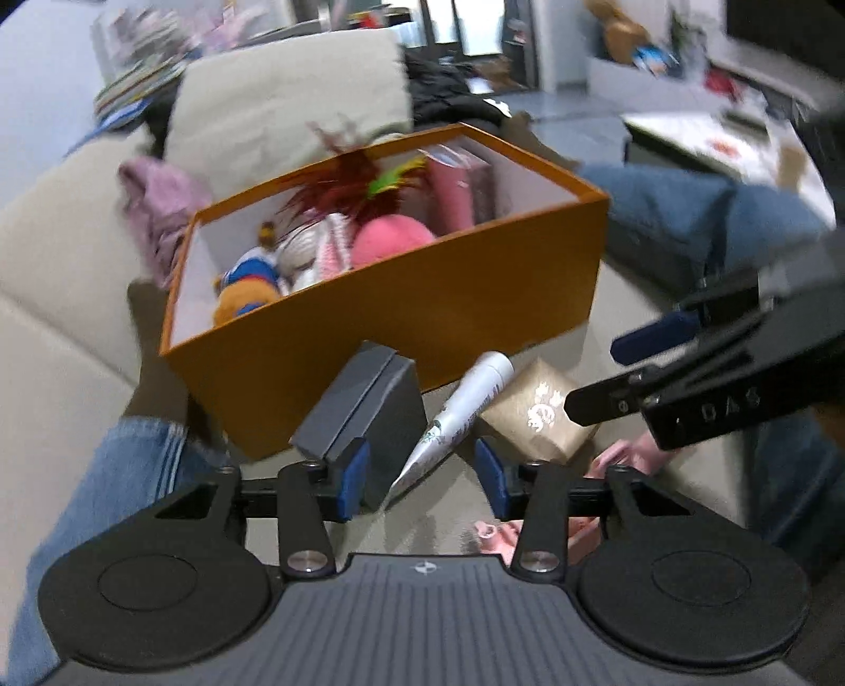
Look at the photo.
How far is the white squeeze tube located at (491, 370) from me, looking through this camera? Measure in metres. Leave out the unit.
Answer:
0.244
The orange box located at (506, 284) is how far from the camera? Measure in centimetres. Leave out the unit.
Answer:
24.5
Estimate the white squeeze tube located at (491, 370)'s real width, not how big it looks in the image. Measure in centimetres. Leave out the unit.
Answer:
2.1
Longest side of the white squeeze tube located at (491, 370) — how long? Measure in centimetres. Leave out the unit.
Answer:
11.7
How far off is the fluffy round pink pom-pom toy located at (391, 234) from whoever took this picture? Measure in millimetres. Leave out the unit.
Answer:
323
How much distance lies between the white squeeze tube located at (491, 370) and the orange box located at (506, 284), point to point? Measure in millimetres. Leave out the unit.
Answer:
55
